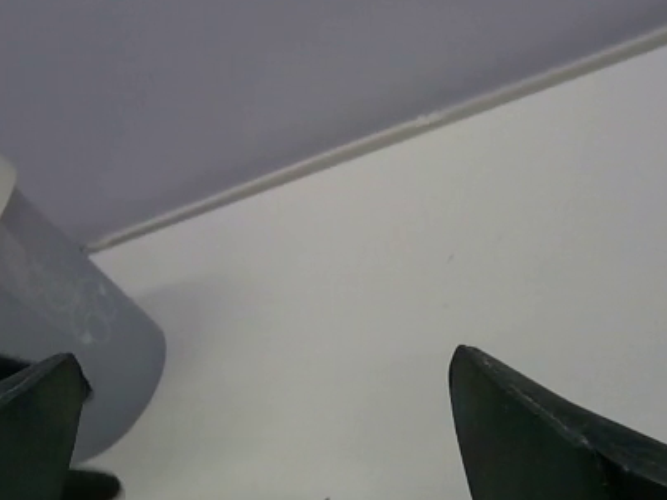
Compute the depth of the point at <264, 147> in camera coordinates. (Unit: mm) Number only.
828

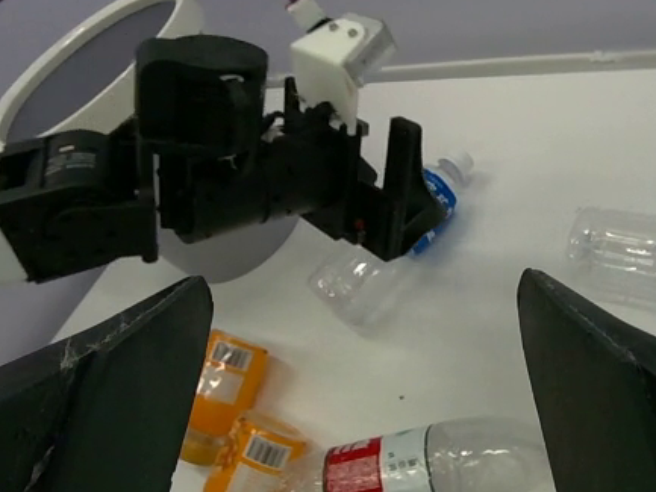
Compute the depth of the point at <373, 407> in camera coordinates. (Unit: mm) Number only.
523

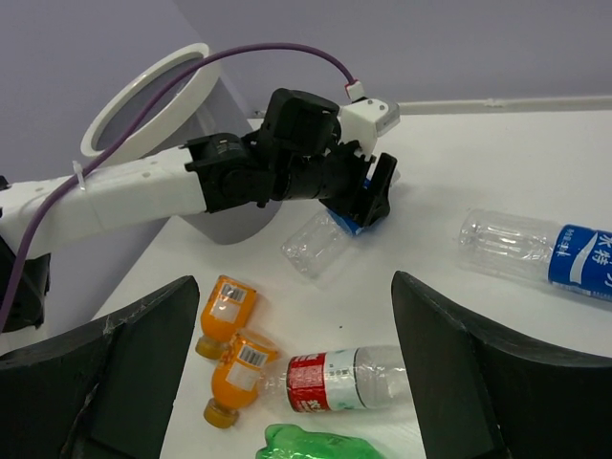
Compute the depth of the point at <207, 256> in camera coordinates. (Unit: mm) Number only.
720

